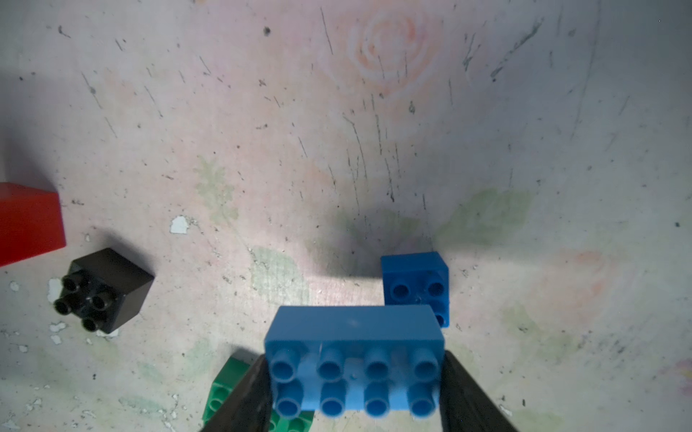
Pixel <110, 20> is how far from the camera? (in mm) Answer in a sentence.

The range from the camera to pixel <110, 20> is 120 millimeters.

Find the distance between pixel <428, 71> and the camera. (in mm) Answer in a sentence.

Pixel <428, 71> appears at a camera distance of 114 millimeters.

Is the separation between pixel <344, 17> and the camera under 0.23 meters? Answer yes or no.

yes

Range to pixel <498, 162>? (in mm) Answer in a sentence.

In camera coordinates, pixel <498, 162> has a depth of 121 millimeters.

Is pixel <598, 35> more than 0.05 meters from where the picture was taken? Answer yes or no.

yes

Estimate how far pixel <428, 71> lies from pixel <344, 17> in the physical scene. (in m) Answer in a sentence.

Between pixel <344, 17> and pixel <428, 71>, the distance is 0.045 meters.

